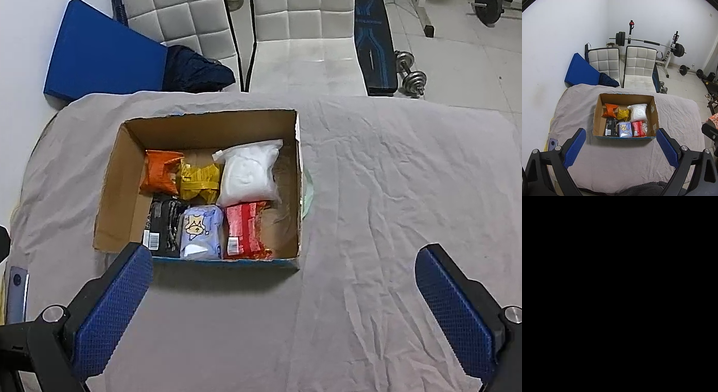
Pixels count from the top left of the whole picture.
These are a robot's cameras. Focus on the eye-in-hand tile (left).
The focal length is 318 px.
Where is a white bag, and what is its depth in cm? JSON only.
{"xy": [248, 173], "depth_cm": 53.0}
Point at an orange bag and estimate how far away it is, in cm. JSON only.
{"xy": [162, 171], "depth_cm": 55.5}
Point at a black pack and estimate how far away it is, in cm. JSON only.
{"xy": [164, 222], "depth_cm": 53.2}
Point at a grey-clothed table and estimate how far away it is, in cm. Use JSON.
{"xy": [389, 217], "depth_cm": 53.8}
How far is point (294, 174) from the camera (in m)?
0.588
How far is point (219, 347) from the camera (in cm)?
43.9
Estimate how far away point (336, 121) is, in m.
0.637
